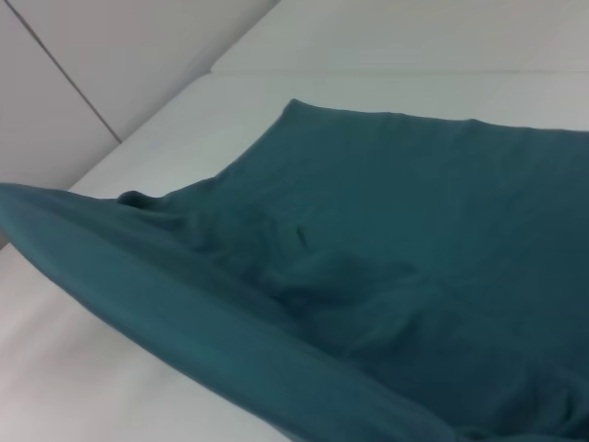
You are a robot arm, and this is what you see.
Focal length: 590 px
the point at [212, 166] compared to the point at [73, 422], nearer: point at [73, 422]
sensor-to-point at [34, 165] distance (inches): 35.0
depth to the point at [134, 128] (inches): 38.0
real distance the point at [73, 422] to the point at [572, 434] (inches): 15.7
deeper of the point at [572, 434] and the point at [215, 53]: point at [215, 53]
